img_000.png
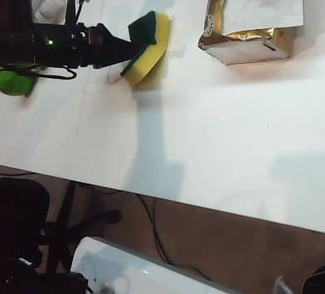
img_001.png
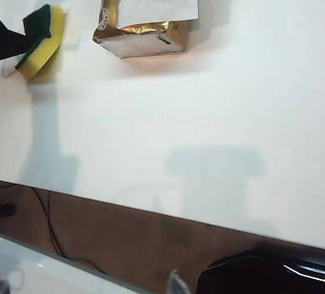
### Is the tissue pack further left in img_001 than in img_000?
Yes

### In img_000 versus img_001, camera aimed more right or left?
Left

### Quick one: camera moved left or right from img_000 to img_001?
Right

